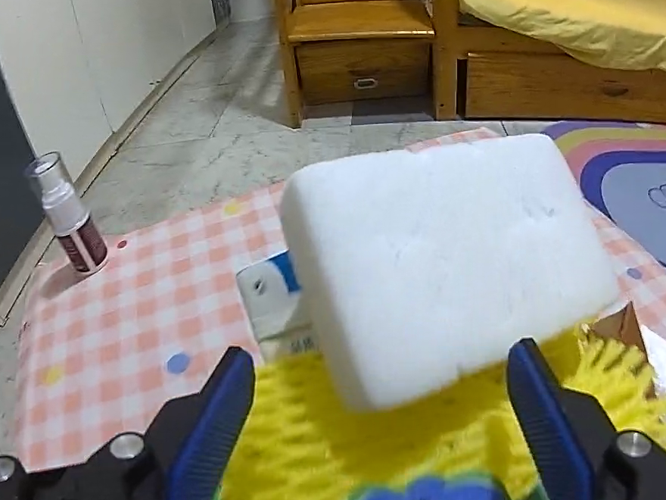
Prompt: Suppose someone exchanges the positions of the white foam block at x=442, y=267 and the small spray bottle at x=67, y=214; where would the small spray bottle at x=67, y=214 sit relative to the white foam block at x=442, y=267 in the photo, right or left?
Response: right

Prompt: Suppose someone rolled the small spray bottle at x=67, y=214 directly at the white foam block at x=442, y=267. Would it head toward the right or left of the photo?
Response: right

